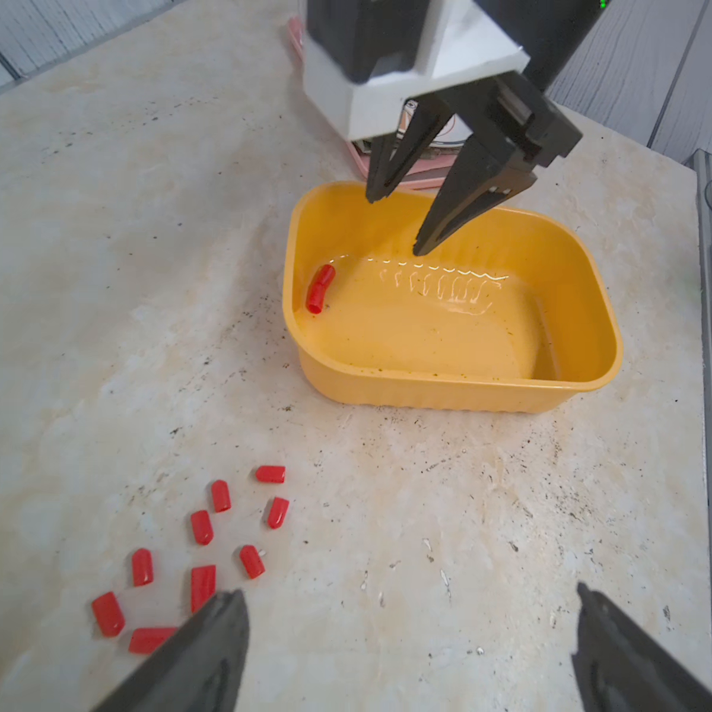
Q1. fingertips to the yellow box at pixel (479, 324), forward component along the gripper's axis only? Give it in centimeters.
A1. approx. 26.8 centimeters

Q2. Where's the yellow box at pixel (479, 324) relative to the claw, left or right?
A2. right

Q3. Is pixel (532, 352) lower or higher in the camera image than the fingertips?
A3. higher

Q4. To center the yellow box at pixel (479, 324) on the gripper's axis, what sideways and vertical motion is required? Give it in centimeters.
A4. right: 7.4 centimeters / down: 3.4 centimeters

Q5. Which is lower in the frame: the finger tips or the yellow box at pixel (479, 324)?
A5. the finger tips

